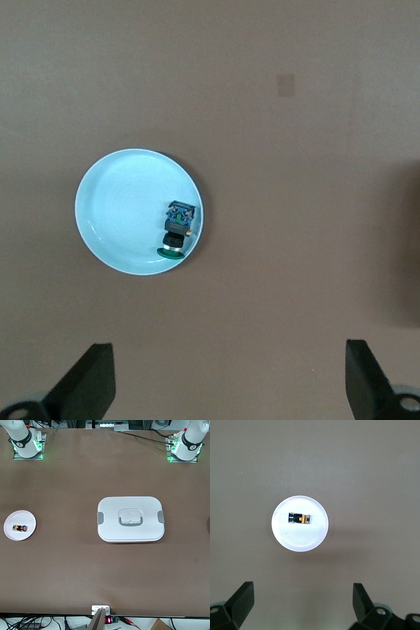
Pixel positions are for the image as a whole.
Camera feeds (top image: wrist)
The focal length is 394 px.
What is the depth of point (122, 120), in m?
0.552
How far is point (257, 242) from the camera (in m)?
0.578
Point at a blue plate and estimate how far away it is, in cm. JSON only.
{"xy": [118, 218], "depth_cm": 57.7}
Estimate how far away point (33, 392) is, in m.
0.635
